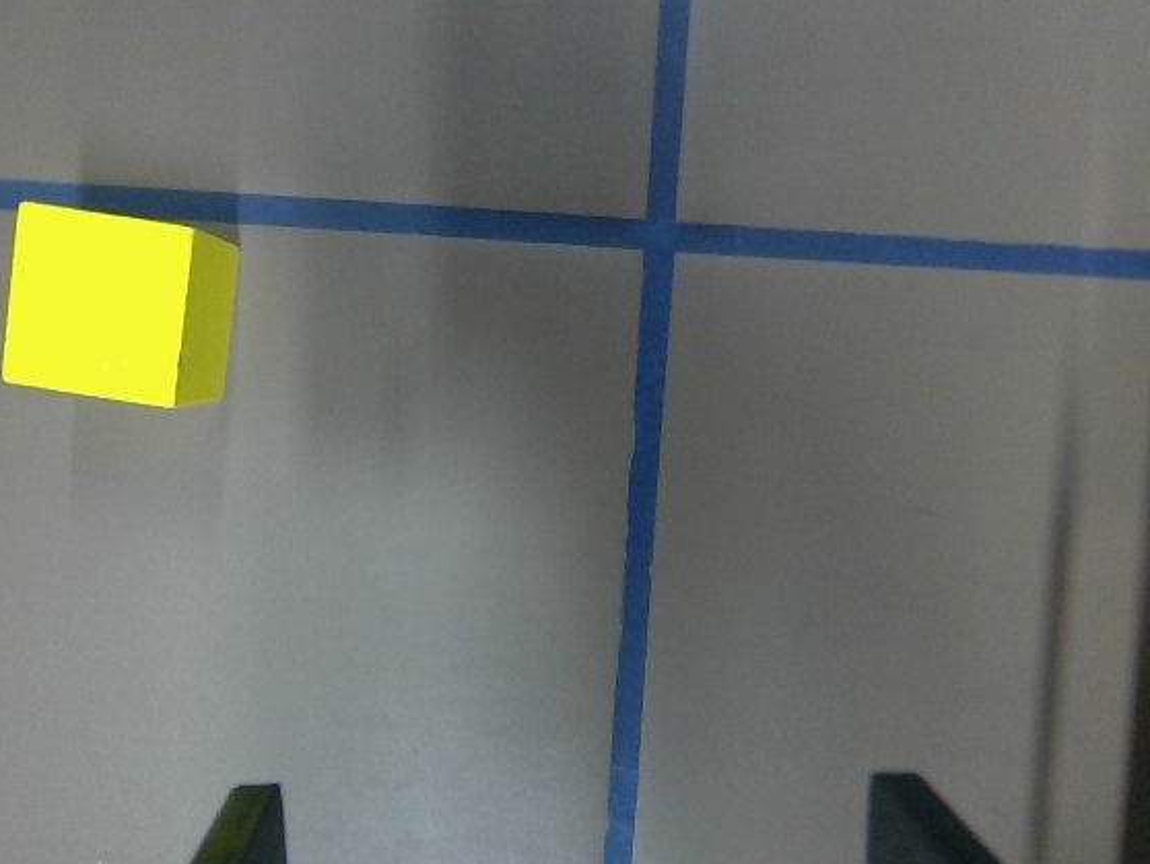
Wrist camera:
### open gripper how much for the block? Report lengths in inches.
2.5

